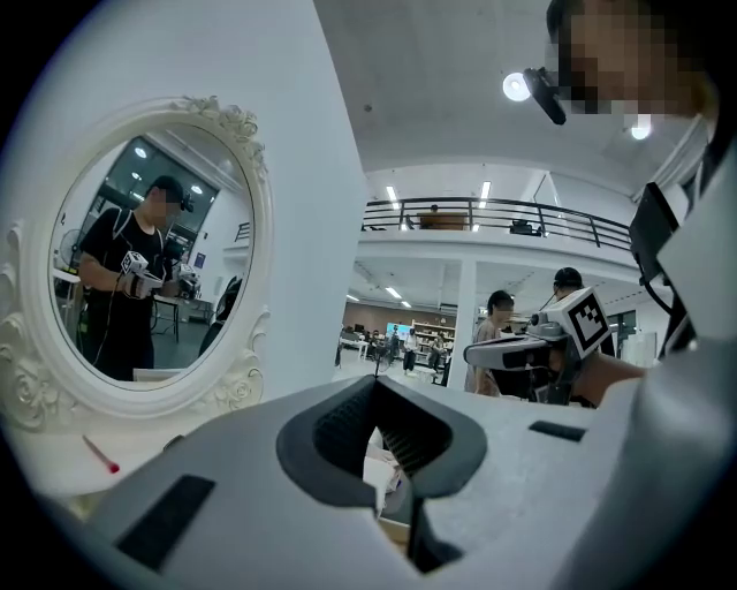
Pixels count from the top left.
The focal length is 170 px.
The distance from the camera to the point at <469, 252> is 2.51 m.
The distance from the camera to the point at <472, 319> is 2.26 m.
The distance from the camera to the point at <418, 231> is 2.84 m.
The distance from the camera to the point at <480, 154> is 2.88 m.
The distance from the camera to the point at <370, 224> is 3.56 m.
